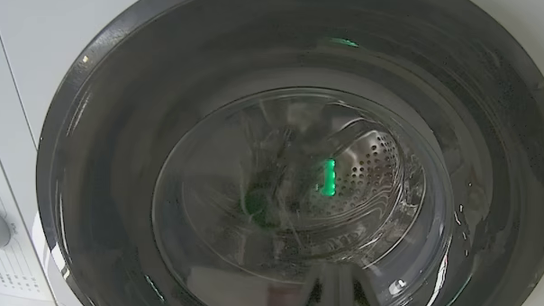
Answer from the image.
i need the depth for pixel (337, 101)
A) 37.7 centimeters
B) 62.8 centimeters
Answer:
A)
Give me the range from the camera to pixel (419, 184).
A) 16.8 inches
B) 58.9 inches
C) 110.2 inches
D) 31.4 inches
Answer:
A)
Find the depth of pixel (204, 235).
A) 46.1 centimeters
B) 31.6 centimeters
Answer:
A)
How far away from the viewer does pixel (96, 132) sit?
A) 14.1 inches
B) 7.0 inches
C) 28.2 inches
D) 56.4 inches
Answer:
A)
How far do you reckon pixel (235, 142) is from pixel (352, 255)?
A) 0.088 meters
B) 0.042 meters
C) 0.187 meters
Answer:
C)
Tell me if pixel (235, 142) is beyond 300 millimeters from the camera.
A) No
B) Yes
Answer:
B)
